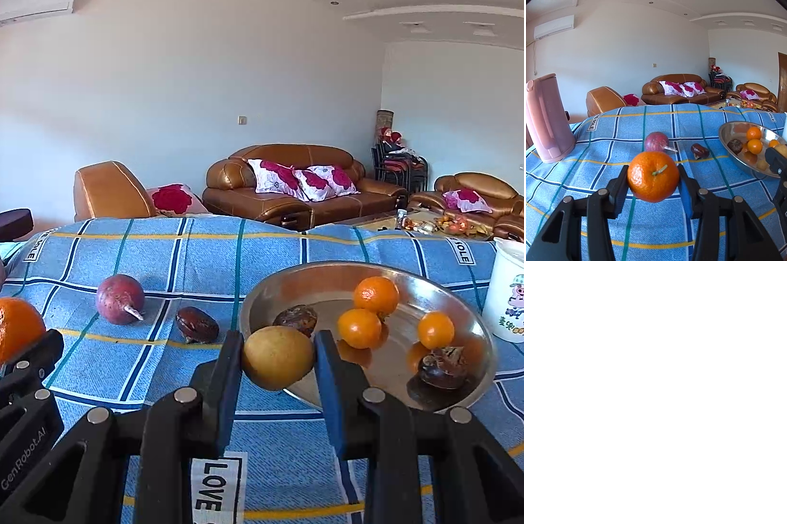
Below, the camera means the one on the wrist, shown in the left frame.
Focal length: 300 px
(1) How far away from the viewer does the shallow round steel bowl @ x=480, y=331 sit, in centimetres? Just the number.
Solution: 21.4
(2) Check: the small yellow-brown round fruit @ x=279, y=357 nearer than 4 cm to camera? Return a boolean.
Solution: False
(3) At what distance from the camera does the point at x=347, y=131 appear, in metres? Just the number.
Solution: 3.584
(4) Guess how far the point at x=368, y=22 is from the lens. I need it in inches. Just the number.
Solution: 113.4
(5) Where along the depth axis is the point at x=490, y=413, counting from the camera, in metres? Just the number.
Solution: 0.157
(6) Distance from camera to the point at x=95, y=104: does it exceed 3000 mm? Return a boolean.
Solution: False
